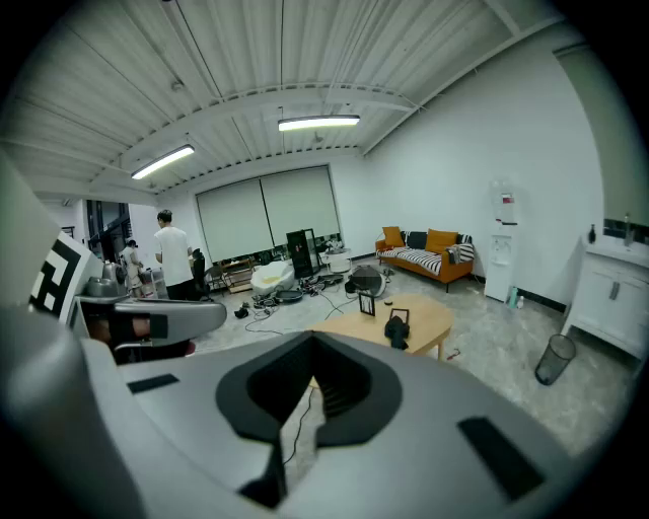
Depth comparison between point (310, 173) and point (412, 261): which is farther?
Point (310, 173)
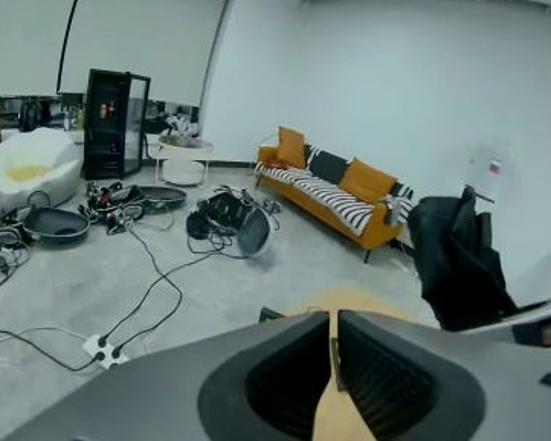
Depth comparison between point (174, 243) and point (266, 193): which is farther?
Point (266, 193)
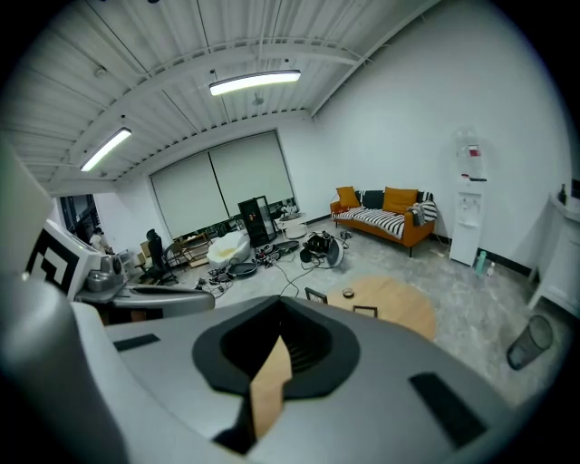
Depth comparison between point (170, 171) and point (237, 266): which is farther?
Point (170, 171)
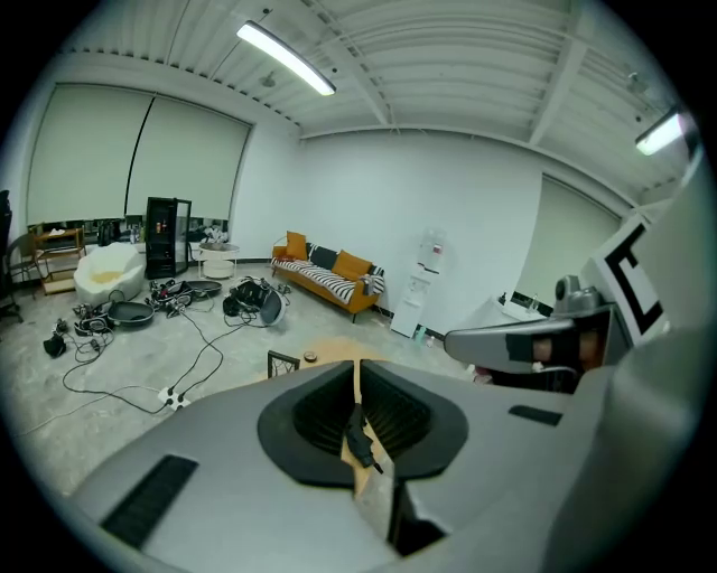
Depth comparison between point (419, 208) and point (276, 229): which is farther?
Point (276, 229)
